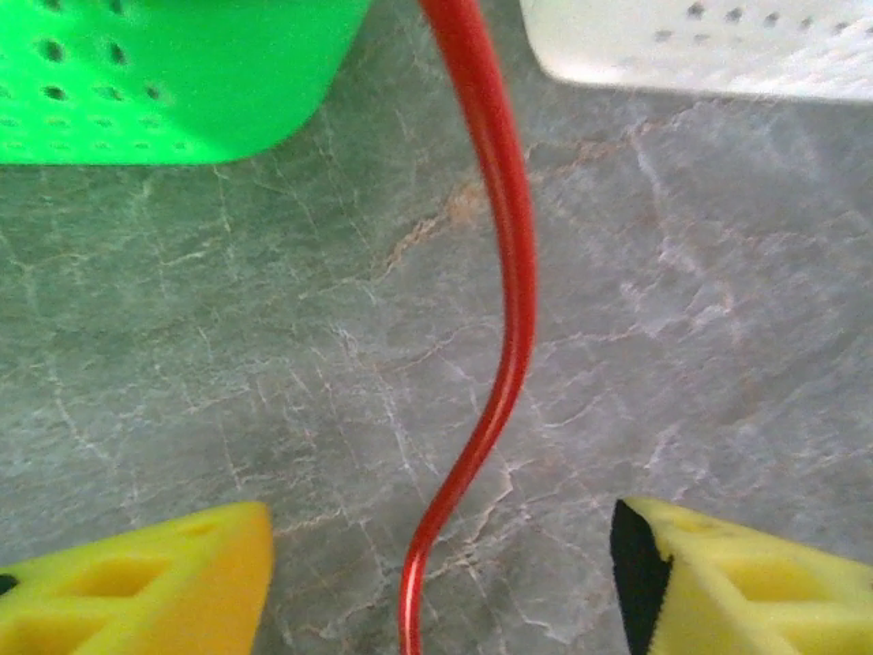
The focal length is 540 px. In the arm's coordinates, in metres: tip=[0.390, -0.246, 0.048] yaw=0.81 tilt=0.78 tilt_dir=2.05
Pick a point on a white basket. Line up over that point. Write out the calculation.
White basket: pixel (808, 48)
Spot straight below the gripper: (396, 517)
Gap right in the picture: about 0.100 m
Gap up in the picture: about 0.117 m
Picture right, in the arm's axes = (cos(yaw), sin(yaw)) = (cos(0.81), sin(0.81)) = (0.689, 0.724)
Picture up, in the arm's axes = (-sin(yaw), cos(yaw)) = (-0.724, 0.689)
Move = gap right * picture right + gap up * picture up = 0.100 * (0.689, 0.724) + 0.117 * (-0.724, 0.689) = (-0.016, 0.153) m
Goal = tip + move = (0.390, -0.246) + (-0.016, 0.153) = (0.374, -0.093) m
Distance to move = sqrt((-0.016)^2 + 0.153^2) = 0.154 m
Lined up before the move (within 0.02 m)? 0.154 >= 0.02, so no
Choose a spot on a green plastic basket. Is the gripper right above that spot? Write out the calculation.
Green plastic basket: pixel (111, 81)
Spot straight below the gripper: (396, 517)
Gap right in the picture: about -0.056 m
Gap up in the picture: about 0.066 m
Picture right, in the arm's axes = (cos(yaw), sin(yaw)) = (cos(0.81), sin(0.81)) = (0.689, 0.724)
Picture up, in the arm's axes = (-sin(yaw), cos(yaw)) = (-0.724, 0.689)
Move = gap right * picture right + gap up * picture up = -0.056 * (0.689, 0.724) + 0.066 * (-0.724, 0.689) = (-0.086, 0.005) m
Goal = tip + move = (0.390, -0.246) + (-0.086, 0.005) = (0.304, -0.241) m
Distance to move = sqrt((-0.086)^2 + 0.005^2) = 0.086 m
Lined up (within 0.02 m)? 0.086 >= 0.02, so no
